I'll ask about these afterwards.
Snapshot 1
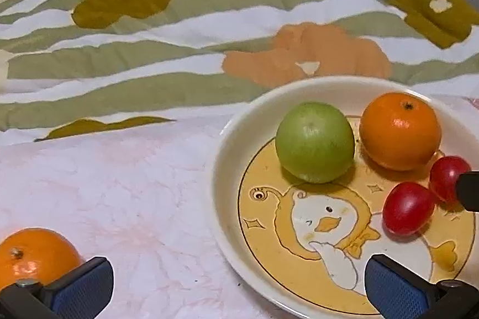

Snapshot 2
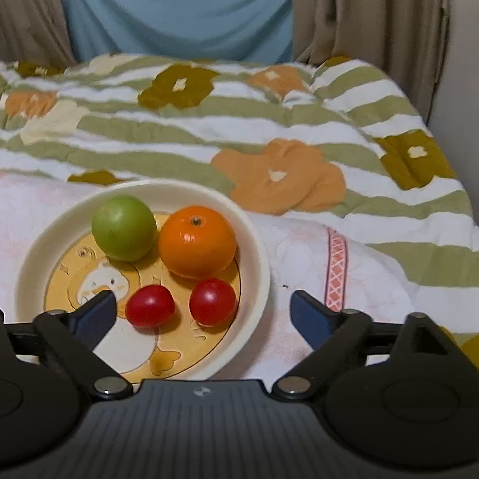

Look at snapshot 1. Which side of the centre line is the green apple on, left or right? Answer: Right.
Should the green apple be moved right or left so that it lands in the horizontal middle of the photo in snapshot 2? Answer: Right.
